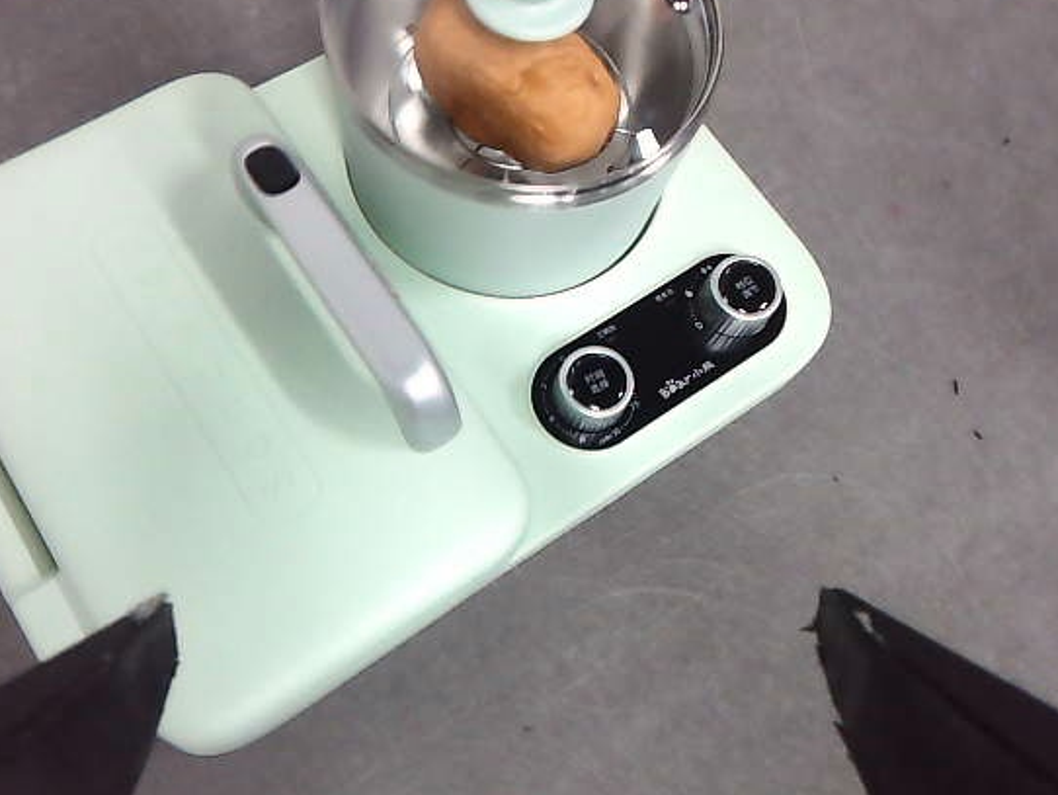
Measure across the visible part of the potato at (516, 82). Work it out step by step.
True span ≈ 8.9 cm
Edges: (415, 32), (611, 130)
Span in the image = √((611 - 415)² + (130 - 32)²) = 219 px
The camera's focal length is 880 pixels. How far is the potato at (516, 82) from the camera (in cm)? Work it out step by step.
Distance from the camera = focal length × true span / span in the image = 880 × 8.9 / 219 = 35.8 cm
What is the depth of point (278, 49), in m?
0.50
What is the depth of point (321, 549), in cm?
33.5
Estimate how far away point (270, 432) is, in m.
0.35
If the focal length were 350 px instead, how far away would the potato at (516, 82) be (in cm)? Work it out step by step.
Distance from the camera = focal length × true span / span in the image = 350 × 8.9 / 219 = 14.2 cm
